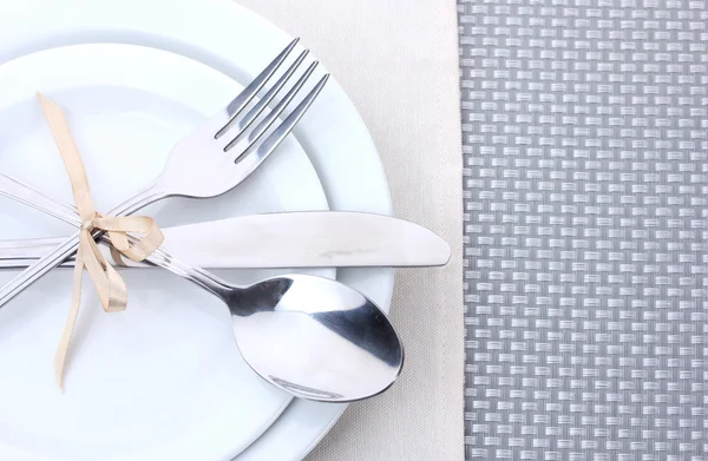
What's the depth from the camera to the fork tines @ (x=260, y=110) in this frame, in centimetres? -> 41.3
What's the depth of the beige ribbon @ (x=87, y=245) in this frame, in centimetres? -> 40.1
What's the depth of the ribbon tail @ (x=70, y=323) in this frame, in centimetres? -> 40.4
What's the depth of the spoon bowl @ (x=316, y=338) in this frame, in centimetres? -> 41.2
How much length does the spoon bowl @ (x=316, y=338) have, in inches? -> 2.7
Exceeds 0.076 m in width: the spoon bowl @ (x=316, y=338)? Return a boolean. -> false
